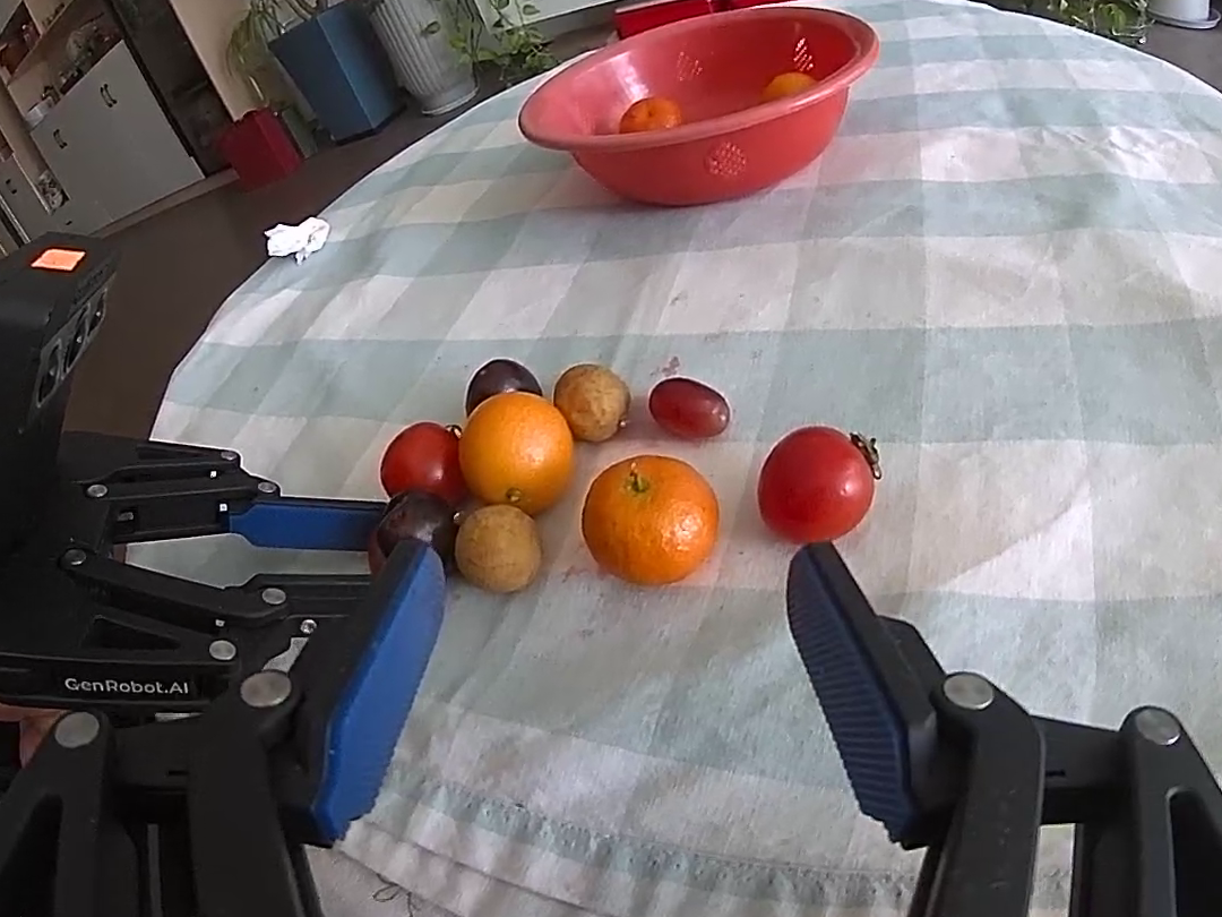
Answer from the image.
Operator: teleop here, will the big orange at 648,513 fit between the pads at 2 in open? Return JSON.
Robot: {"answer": true}
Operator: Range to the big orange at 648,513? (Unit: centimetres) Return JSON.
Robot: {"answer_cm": 18.2}
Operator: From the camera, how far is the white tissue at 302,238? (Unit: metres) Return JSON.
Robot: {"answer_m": 0.462}
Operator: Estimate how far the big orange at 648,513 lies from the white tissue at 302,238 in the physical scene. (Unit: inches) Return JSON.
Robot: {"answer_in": 15.3}
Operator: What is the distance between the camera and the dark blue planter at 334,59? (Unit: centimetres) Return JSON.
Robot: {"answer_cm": 229.4}
